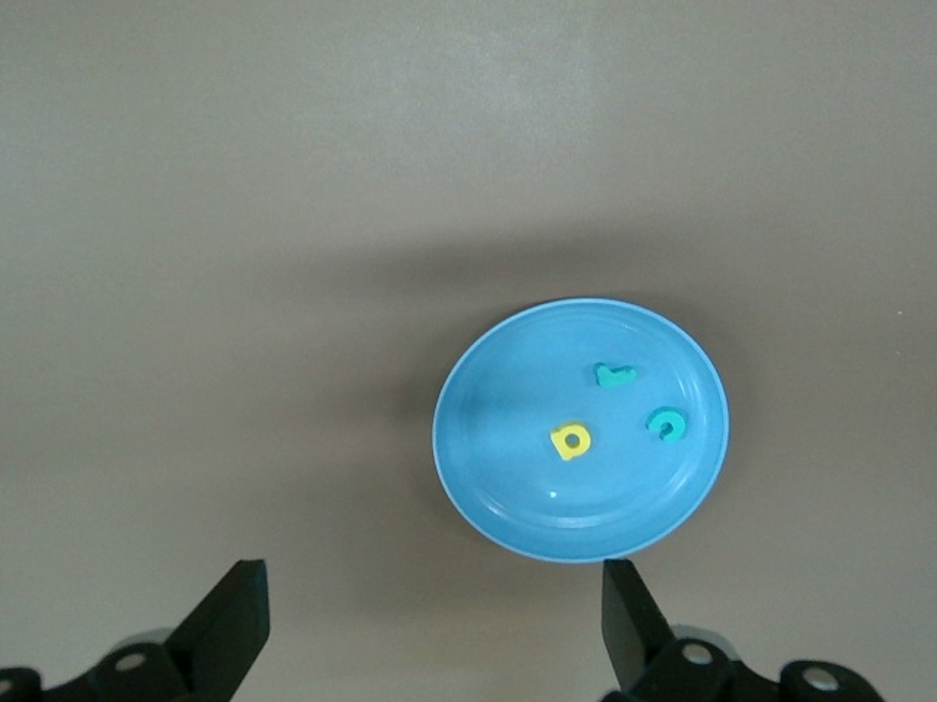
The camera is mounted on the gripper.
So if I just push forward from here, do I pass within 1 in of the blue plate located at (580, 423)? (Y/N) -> N.
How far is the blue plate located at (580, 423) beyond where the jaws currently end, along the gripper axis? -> Roughly 0.233 m ahead of the tips.
